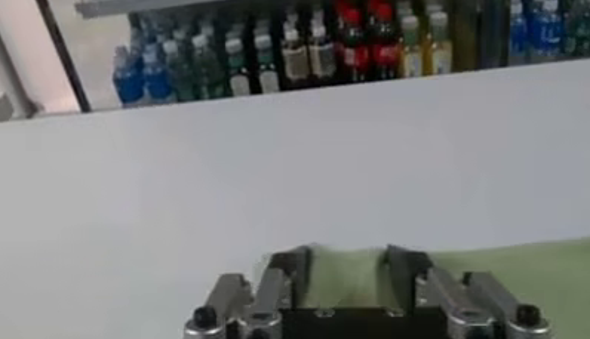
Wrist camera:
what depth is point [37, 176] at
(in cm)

32.9

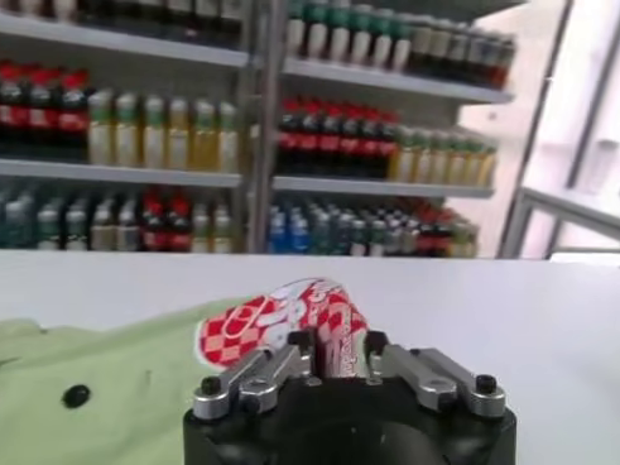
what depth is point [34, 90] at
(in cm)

110.7

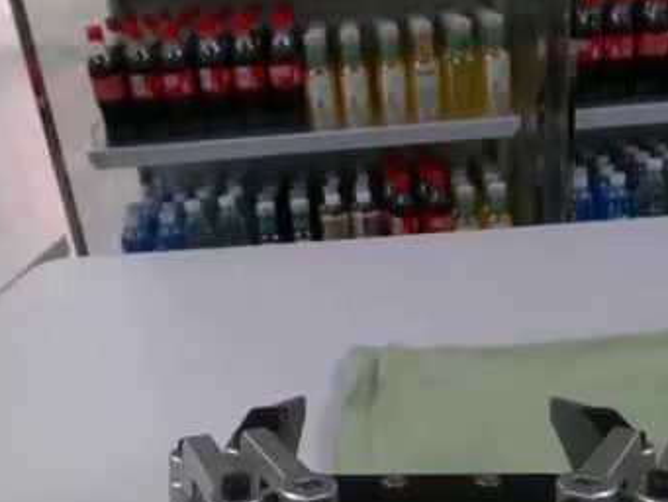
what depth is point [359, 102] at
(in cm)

132.7

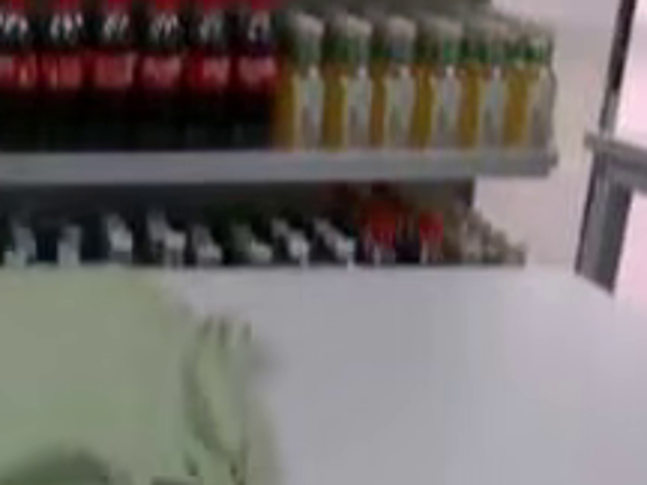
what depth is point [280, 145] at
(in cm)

155.3

